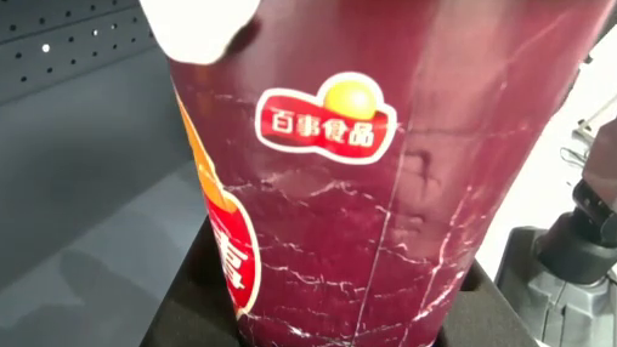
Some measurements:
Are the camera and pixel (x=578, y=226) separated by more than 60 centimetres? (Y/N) N.
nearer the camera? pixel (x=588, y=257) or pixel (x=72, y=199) pixel (x=72, y=199)
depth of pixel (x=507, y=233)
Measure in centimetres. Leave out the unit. 55.5
